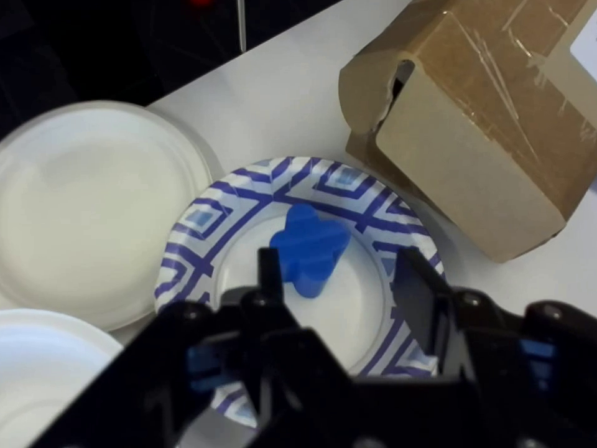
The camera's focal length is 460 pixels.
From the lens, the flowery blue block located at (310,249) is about 9 inches away.
